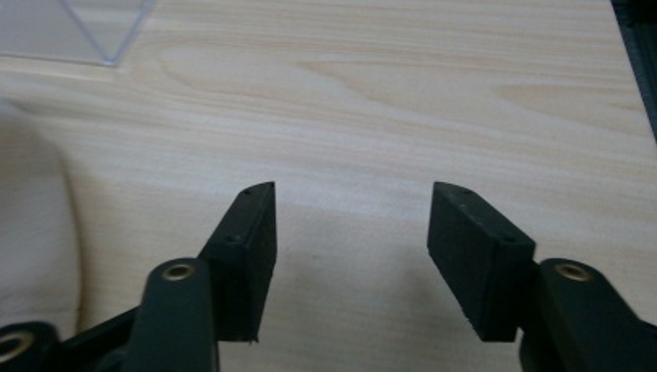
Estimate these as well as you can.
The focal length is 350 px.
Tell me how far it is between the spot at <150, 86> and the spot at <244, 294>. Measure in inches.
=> 5.1in
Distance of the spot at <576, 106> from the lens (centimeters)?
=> 14.6cm
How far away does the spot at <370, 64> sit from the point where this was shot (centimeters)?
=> 16.2cm
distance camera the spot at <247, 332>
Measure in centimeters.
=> 7.3cm
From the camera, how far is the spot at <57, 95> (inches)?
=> 6.3in
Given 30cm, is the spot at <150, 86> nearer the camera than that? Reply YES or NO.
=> YES
